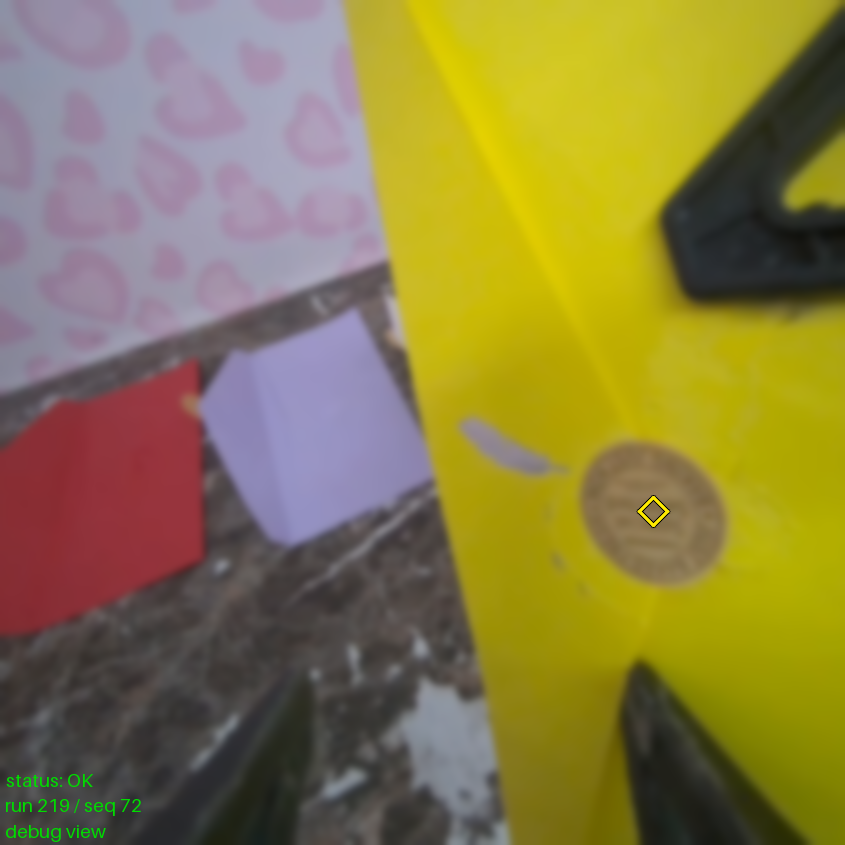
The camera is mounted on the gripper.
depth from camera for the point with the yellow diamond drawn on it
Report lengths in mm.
83 mm.
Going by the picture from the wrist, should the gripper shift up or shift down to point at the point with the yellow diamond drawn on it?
Up.
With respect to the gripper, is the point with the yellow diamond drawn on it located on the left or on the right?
Right.
